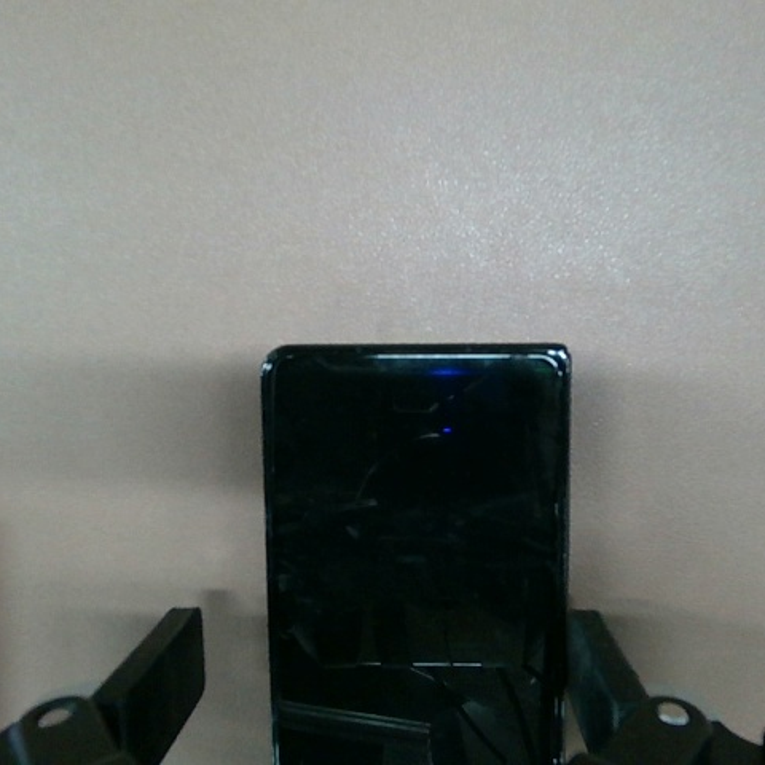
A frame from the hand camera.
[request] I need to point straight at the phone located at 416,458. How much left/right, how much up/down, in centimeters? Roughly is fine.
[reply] 1 cm to the right, 5 cm up
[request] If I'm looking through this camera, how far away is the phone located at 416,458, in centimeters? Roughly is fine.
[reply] approximately 14 cm
